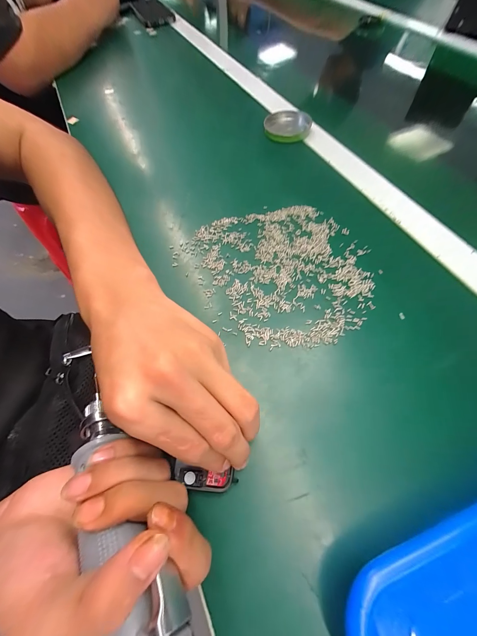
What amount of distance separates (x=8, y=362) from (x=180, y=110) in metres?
0.77

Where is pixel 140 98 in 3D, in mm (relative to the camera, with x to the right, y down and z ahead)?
(-315, -705, 804)

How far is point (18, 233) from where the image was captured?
1.32m

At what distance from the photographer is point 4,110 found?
0.22 m

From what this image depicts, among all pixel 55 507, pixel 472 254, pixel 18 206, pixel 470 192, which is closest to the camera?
pixel 55 507

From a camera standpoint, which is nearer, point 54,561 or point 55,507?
point 54,561

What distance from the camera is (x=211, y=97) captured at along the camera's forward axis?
0.56m

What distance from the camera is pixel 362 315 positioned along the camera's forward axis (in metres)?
0.22

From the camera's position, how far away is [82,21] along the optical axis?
21.66 inches

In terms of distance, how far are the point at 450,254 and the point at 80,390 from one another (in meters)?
0.41

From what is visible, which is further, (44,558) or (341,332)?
(341,332)

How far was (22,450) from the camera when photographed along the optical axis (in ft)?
0.78

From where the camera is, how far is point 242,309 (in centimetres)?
22.8

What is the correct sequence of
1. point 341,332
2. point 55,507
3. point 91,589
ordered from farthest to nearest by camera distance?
1. point 341,332
2. point 55,507
3. point 91,589

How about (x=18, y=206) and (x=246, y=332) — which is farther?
(x=18, y=206)

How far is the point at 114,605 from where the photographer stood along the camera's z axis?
9.5cm

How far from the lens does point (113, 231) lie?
202 mm

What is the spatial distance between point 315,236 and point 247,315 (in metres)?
0.12

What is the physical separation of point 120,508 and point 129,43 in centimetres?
99.7

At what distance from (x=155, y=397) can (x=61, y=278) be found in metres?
1.32

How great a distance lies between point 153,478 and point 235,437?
0.05 metres

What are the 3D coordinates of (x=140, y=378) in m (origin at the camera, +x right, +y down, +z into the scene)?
(-0.045, 0.028, 0.114)

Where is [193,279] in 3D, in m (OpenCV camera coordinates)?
(-0.044, -0.039, 0.249)
